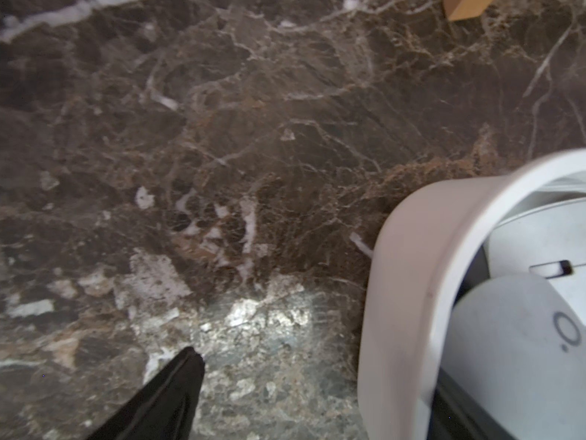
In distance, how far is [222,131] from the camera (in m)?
0.11

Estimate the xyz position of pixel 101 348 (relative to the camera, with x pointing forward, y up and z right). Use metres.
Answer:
(0.121, -0.057, -0.091)

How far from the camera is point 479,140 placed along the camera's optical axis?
0.432ft

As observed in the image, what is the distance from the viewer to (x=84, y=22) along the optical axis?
3.96 inches

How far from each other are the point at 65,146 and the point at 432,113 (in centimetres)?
16.9

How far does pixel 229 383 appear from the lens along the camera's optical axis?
133mm

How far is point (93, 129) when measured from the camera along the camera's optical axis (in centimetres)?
10.7

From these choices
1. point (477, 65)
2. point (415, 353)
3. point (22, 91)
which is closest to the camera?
point (415, 353)

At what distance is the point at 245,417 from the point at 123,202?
12.2cm

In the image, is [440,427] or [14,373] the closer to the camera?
[440,427]

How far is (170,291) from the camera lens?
0.12 meters

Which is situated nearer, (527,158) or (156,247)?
(156,247)

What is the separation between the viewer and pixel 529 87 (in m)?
0.13

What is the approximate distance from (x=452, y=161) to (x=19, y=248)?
0.683 feet

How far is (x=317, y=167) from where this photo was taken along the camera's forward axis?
12.2cm

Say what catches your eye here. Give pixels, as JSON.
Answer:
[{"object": "box wall", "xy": [397, 306]}]

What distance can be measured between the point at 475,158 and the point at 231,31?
13.6cm

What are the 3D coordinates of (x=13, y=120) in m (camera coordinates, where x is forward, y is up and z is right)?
(0.102, 0.037, -0.111)
